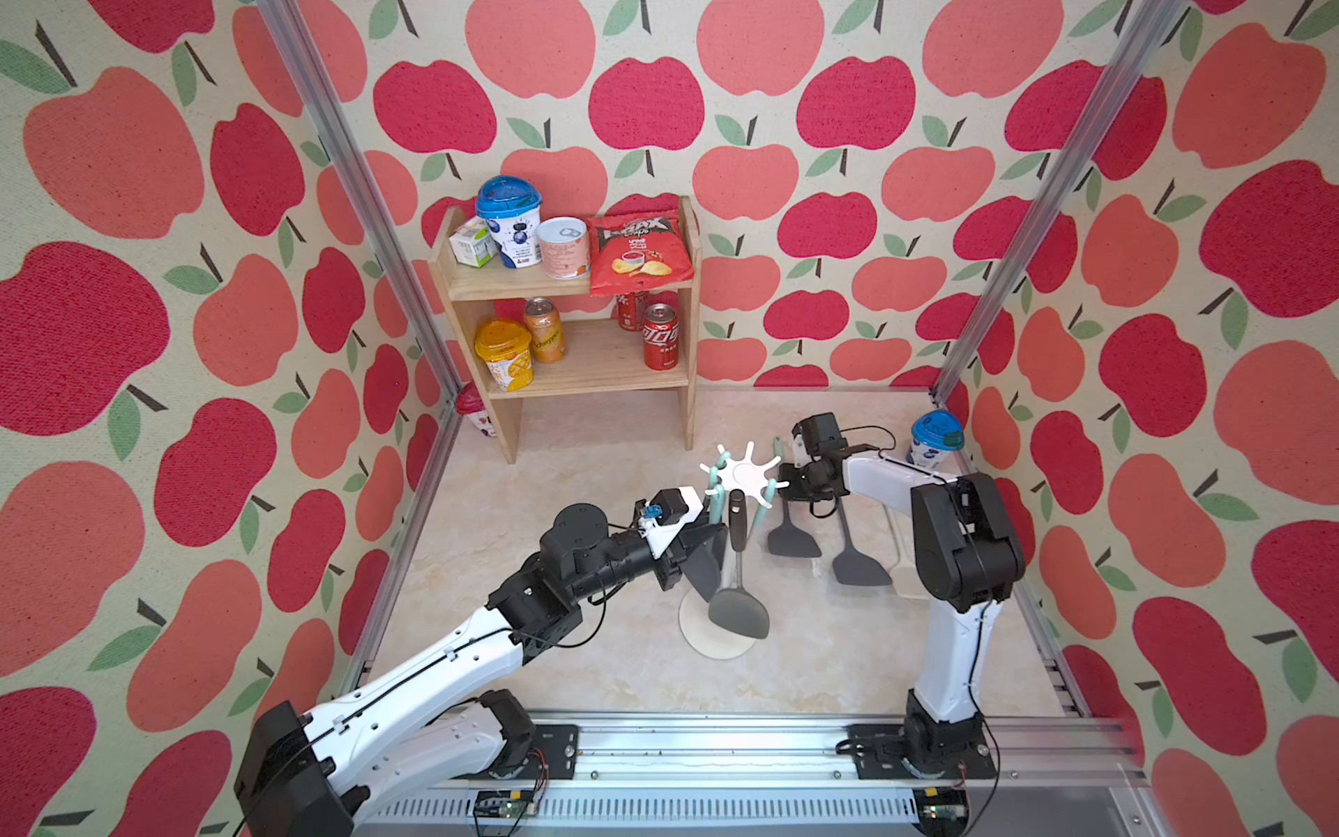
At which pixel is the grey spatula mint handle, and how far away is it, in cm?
(851, 568), 92.5 cm
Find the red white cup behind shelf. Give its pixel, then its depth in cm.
(469, 403), 107.0 cm
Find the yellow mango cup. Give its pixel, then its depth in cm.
(510, 364), 88.4 cm
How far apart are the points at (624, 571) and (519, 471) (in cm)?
56.9
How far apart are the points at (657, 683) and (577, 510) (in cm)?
43.0
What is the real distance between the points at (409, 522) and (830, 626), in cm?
85.6
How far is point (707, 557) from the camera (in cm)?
75.9
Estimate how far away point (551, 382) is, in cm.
96.0
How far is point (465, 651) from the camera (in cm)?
49.3
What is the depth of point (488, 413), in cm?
97.1
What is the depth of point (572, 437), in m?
1.151
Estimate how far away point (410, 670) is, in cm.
47.1
